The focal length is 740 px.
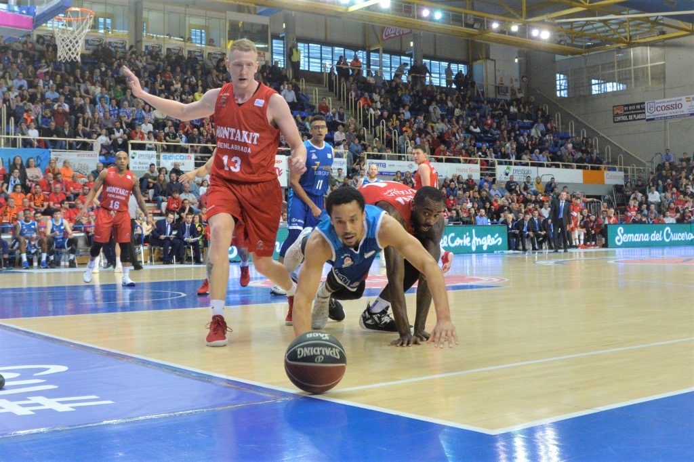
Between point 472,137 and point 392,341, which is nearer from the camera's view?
point 392,341

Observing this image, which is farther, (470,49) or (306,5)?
(470,49)

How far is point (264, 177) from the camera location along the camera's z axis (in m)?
6.02

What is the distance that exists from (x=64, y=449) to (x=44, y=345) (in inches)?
114

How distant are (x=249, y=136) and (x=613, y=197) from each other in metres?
33.6

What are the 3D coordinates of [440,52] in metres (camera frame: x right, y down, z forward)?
(5.16, -9.89, 40.75)

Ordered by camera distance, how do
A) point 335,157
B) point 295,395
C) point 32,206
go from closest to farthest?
point 295,395 < point 32,206 < point 335,157

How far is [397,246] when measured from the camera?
471 cm

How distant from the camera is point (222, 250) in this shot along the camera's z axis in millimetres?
5695

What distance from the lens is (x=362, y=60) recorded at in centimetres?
3809

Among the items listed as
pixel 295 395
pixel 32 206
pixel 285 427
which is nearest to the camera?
pixel 285 427

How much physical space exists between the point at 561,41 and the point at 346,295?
1438 inches

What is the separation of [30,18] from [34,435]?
1158cm

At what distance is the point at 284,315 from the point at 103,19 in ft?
84.5

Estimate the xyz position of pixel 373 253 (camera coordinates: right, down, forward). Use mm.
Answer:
(182, 149, 4996)

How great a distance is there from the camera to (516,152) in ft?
116

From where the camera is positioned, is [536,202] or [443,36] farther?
[443,36]

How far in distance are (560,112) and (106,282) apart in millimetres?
35430

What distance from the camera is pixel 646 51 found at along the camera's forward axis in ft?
129

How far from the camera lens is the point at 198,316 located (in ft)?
24.8

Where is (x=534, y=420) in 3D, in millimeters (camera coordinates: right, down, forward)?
(823, 832, 3234)

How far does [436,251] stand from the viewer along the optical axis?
5.96 metres

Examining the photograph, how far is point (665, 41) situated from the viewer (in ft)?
126
